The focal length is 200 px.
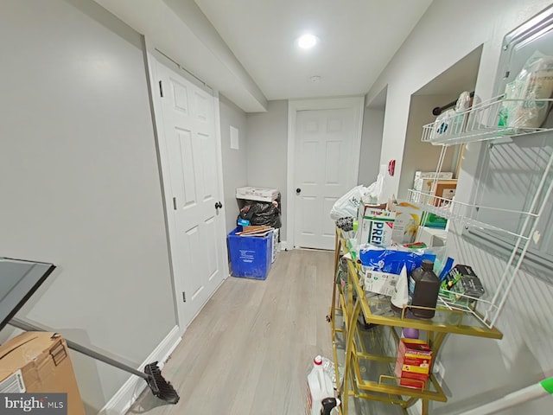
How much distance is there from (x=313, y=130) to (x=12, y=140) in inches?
111

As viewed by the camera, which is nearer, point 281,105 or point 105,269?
point 105,269

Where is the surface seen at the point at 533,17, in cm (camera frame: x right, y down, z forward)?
(77, -57, 60)

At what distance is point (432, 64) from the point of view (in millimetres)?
1141

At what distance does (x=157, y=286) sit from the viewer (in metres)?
1.42

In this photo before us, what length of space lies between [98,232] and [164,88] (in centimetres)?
104

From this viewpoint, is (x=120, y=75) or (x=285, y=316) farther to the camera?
(x=285, y=316)

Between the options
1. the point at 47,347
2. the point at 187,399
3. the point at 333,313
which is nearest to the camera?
the point at 47,347

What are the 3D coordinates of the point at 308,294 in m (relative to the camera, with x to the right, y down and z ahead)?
(0.36, 0.96, 2.22)

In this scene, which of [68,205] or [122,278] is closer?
[68,205]

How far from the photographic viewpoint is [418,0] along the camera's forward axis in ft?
3.78

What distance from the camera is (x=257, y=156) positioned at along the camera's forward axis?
3.10 m

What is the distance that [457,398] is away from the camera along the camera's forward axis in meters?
0.82

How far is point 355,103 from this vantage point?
2.71 meters

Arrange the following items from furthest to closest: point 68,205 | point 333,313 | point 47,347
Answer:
1. point 333,313
2. point 68,205
3. point 47,347

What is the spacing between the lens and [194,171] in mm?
1816

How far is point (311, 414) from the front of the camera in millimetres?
1076

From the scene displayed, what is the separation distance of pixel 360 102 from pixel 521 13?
2223 millimetres

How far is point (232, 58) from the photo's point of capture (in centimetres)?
171

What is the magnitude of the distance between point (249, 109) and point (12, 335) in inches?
112

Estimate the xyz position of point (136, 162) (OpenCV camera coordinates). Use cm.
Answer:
(-84, -27, 121)

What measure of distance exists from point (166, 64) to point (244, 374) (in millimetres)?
2221

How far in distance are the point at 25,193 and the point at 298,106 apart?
2.81 meters
